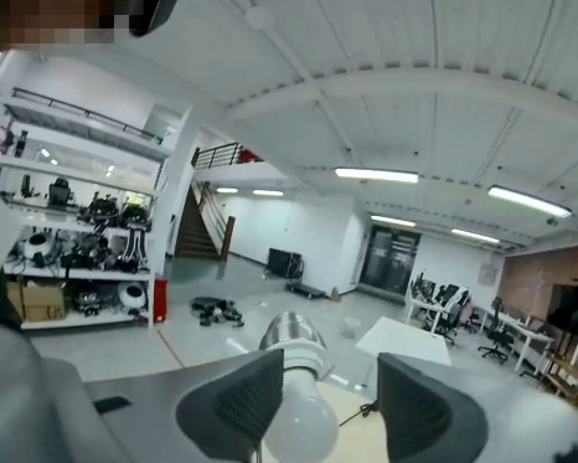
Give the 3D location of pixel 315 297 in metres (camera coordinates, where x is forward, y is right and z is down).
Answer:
(4.342, 0.622, 1.608)

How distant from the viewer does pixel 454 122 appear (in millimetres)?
1369

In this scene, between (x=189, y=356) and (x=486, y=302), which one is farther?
(x=486, y=302)

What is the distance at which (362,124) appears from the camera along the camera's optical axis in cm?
214.1

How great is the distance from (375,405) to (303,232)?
15.557 ft

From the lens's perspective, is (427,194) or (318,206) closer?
(427,194)

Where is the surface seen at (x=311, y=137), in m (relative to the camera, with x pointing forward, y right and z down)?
(2.874, 0.319, -1.511)

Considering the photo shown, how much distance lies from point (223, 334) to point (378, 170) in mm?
2905

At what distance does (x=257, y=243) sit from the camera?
5.832 metres

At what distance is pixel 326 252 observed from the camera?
4736 mm

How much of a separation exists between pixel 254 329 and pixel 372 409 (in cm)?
215.8

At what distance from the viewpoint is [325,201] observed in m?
4.956

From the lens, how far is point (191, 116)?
2290mm

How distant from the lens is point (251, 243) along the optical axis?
5961mm

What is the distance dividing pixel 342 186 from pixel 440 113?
9.751ft

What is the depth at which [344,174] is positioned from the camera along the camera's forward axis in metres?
2.760

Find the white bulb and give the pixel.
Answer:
[299,427]

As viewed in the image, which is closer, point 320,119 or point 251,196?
point 320,119
